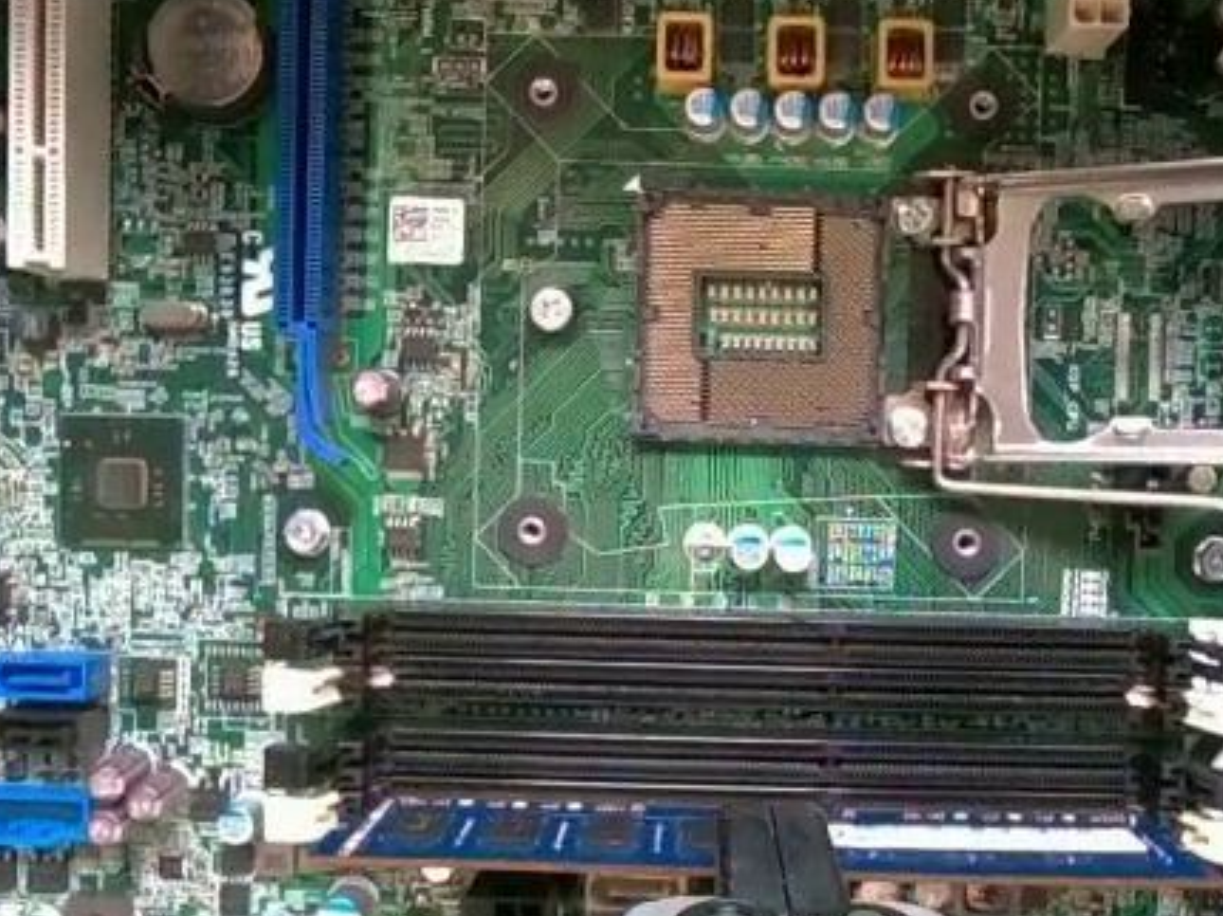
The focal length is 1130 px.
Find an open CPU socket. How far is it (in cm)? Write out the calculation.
Location: (763, 311)
Endpoints: (642, 316), (881, 321)
Size in the image = √((881 − 642)² + (321 − 316)²) = 239 px
Actual size ≈ 4.1 cm
Depth = focal length × actual size / size in the image = 1130 × 4.1 / 239 = 19.4 cm
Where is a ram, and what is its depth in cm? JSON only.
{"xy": [524, 837], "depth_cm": 17.9}
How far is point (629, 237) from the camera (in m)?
0.193
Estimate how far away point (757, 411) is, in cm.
19.2
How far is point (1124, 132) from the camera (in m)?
0.191
